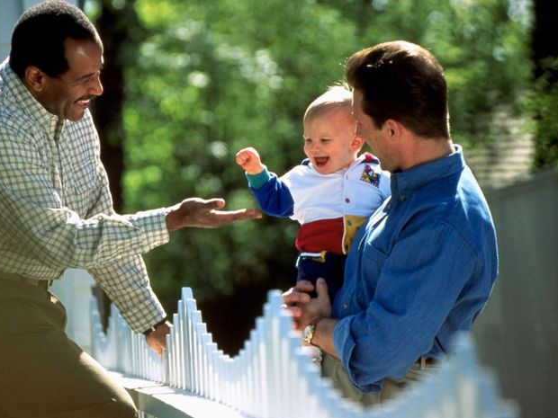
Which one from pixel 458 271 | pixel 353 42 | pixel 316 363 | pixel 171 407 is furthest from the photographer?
pixel 353 42

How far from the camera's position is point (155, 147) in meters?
37.1

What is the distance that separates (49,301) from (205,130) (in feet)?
92.5

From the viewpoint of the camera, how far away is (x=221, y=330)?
37.6 meters

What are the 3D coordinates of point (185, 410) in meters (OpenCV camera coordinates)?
(-0.30, 0.65, 9.16)

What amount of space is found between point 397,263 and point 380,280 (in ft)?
0.41

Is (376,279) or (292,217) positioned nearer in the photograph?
(376,279)

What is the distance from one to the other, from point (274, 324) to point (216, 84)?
91.7ft

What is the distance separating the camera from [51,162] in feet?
28.0

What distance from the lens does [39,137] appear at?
8.40 meters

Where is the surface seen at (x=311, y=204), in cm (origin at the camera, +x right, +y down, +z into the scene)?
(10, -1, 866)

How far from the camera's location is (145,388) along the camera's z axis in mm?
10536

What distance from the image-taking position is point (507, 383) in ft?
66.9

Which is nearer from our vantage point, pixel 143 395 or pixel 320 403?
pixel 320 403

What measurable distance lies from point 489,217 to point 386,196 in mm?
1780

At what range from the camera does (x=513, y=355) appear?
20.2m

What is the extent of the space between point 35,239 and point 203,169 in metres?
28.8

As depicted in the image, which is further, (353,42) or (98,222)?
(353,42)

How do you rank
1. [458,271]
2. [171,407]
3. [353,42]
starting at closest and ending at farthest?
[458,271] < [171,407] < [353,42]

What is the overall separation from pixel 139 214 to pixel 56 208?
32cm

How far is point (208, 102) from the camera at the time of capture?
36384mm

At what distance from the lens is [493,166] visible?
31.2 m

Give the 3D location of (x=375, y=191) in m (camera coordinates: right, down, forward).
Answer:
(0.29, -0.05, 8.41)
